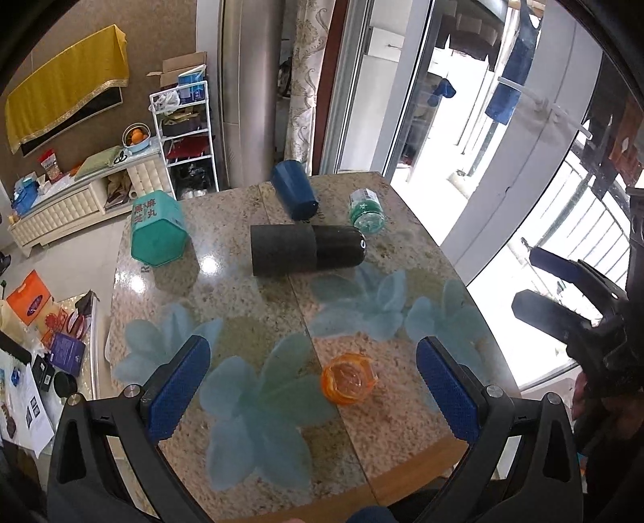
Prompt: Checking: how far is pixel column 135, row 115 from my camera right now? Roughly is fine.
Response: ~110 centimeters

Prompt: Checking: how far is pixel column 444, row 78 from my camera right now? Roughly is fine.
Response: ~107 centimeters

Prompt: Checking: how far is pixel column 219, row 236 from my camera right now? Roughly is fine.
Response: ~43 centimeters

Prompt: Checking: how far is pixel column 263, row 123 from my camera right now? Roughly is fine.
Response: ~128 centimeters

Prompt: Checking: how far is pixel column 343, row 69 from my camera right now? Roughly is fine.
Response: ~106 centimeters

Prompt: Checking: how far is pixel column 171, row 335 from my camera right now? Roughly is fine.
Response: ~31 centimeters

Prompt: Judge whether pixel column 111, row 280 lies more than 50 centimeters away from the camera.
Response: Yes

